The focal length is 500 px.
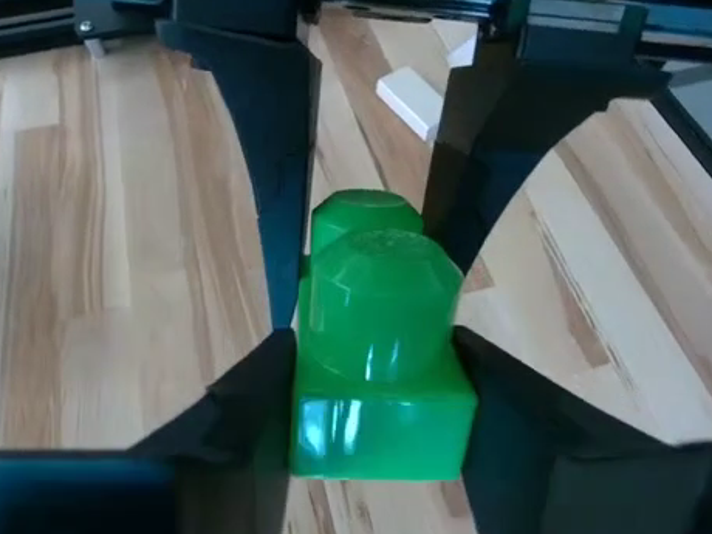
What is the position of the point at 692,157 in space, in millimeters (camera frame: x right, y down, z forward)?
(243, -79, 374)

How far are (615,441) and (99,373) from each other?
0.284m

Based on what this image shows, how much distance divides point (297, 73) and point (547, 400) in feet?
0.256

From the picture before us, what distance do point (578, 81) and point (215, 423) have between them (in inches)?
3.81

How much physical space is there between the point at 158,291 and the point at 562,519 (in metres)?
0.286

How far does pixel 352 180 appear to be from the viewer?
0.354 meters

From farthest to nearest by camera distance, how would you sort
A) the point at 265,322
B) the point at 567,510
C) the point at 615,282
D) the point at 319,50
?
the point at 319,50 > the point at 615,282 > the point at 265,322 > the point at 567,510

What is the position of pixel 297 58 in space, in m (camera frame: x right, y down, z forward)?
(-0.012, -0.043, 0.103)

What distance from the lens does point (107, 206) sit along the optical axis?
13.17 inches

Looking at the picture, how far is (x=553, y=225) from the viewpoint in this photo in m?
0.341

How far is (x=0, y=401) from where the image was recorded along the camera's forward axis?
0.269m

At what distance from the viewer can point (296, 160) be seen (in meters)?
0.115

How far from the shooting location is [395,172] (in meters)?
0.358

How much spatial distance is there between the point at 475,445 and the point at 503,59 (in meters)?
0.083

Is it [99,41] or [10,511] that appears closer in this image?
[10,511]

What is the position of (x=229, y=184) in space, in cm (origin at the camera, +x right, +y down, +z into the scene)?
(-8.9, -5.8, 34.8)

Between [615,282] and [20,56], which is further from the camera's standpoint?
[20,56]

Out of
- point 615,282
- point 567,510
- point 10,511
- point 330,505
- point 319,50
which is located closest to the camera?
point 10,511

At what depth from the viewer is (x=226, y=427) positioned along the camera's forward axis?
0.063 meters

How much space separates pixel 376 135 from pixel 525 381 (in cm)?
31.5

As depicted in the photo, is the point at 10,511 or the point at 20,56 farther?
the point at 20,56

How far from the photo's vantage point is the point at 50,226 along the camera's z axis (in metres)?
0.325

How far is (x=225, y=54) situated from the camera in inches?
4.06
